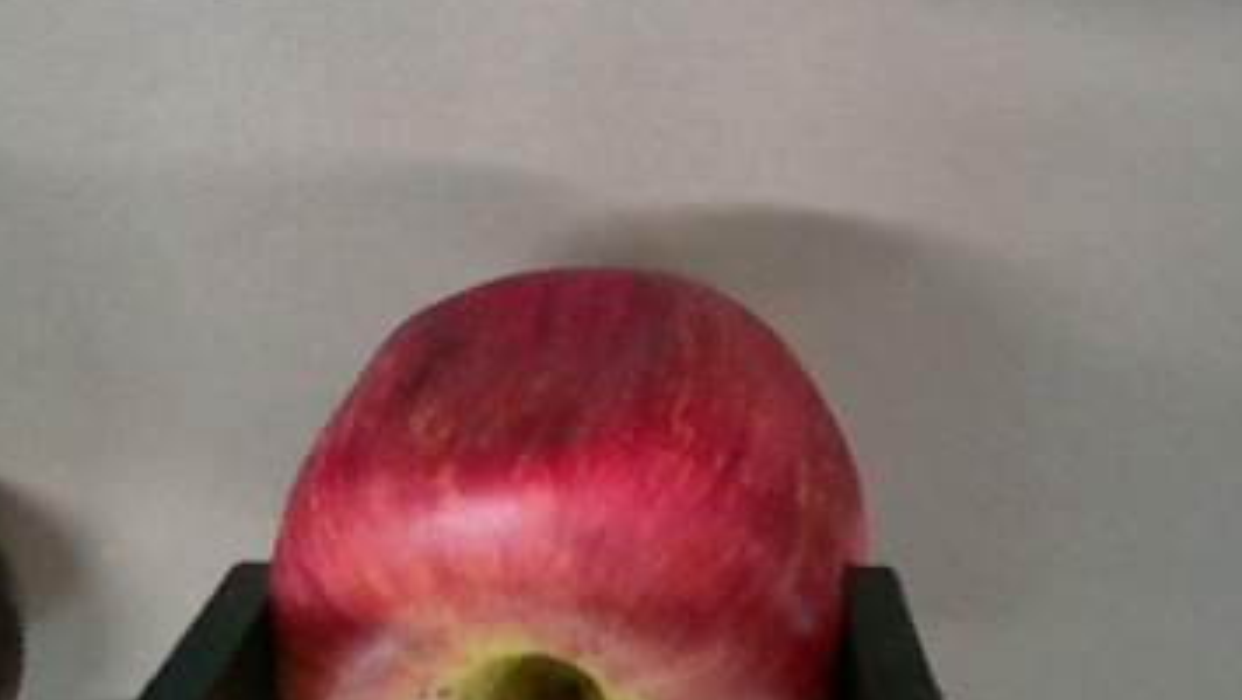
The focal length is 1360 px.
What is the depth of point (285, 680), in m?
0.143
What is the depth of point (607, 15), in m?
0.197
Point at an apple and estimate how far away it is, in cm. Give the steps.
Location: (575, 516)
Opposite edges: (274, 556), (833, 649)
Size in pixels = sqrt((833 - 274)^2 + (649 - 556)^2) = 567 px
Physical size ≈ 5.8 cm
Depth = focal length * physical size / size in pixels = 1360 * 5.8 / 567 = 13.9 cm
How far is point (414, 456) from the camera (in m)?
0.136
